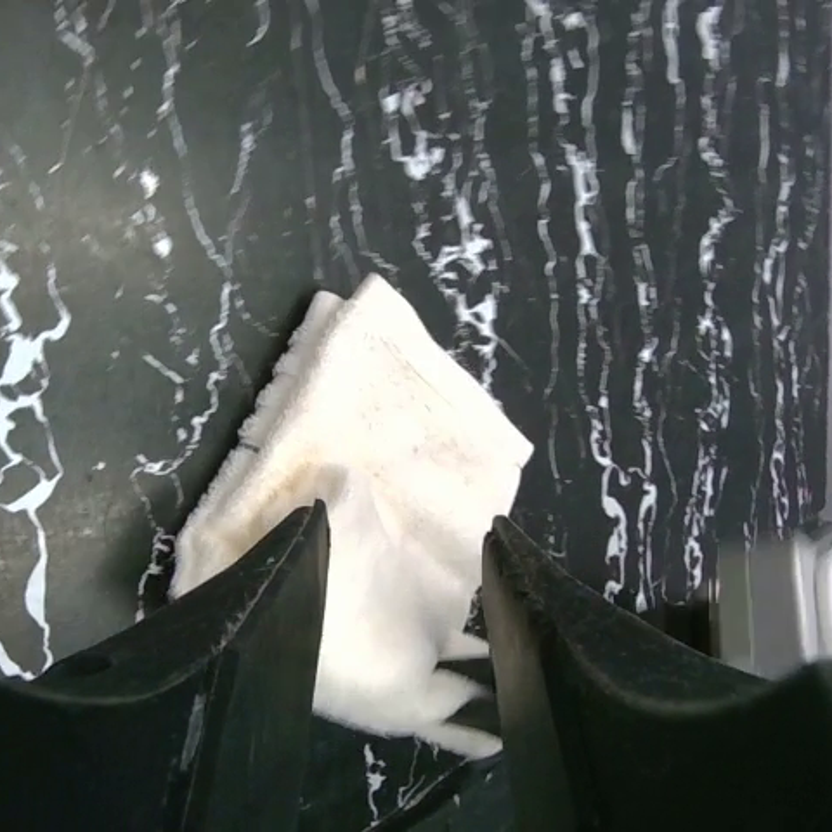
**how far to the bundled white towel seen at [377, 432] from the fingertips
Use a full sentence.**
Measured at the fingertips, my distance to the bundled white towel seen at [377, 432] is 181 mm.

